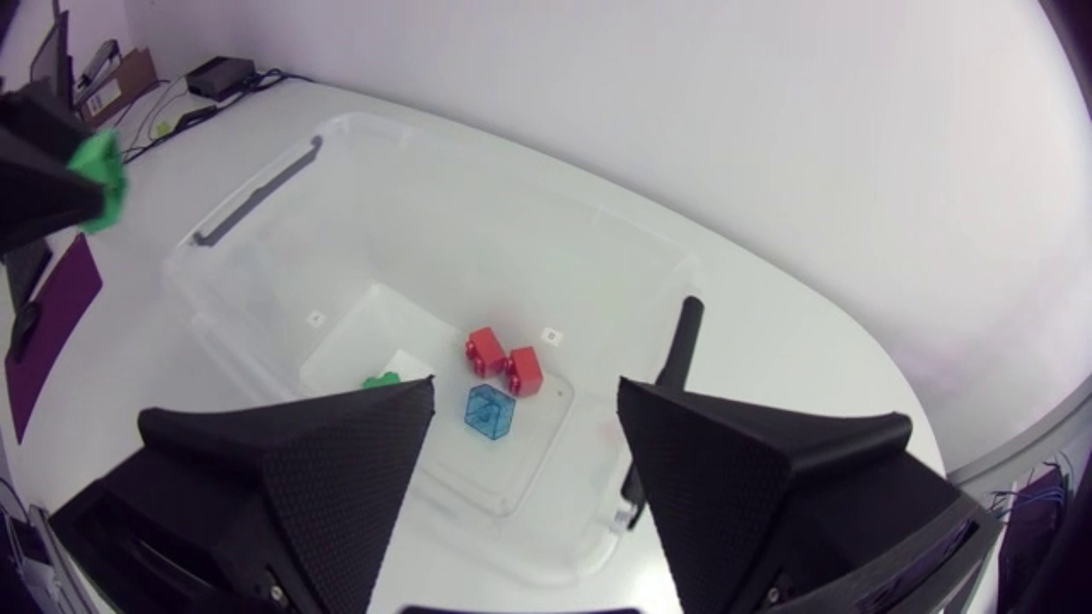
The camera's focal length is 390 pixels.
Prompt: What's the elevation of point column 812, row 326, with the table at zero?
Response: 0.0 cm

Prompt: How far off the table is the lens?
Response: 32.0 cm

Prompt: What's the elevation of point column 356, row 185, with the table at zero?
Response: 11.8 cm

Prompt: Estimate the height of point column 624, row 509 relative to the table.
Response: 18.0 cm

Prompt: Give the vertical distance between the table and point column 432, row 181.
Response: 14.9 cm

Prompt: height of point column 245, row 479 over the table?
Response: 27.1 cm

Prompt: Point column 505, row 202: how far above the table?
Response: 15.4 cm

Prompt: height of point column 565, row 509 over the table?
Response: 0.0 cm

